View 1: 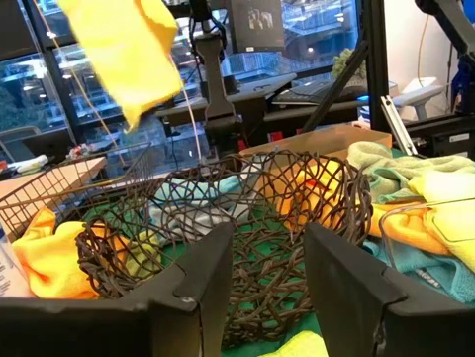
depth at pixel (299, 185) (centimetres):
45.7
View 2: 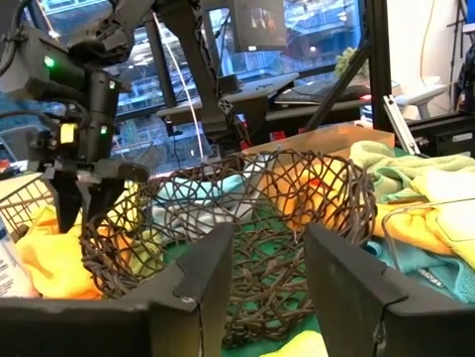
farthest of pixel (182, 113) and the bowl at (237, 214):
pixel (182, 113)
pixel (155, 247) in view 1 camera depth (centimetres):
45.3
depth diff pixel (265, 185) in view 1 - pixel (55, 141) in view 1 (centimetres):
-179.0
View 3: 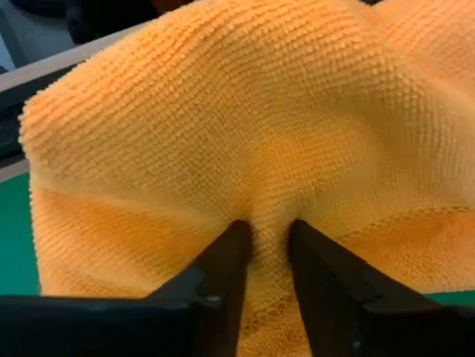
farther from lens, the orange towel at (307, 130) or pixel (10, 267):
pixel (10, 267)
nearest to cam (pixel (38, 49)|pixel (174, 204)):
pixel (174, 204)
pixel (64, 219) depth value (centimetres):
9.5
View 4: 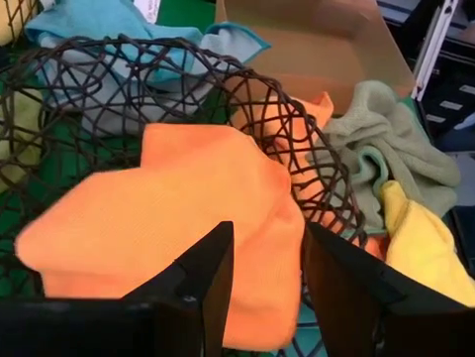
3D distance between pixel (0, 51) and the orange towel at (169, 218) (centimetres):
18.2
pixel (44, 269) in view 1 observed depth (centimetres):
36.6
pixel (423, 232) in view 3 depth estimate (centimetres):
11.5
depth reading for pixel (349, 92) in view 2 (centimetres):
102.0
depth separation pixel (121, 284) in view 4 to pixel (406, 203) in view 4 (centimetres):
15.1
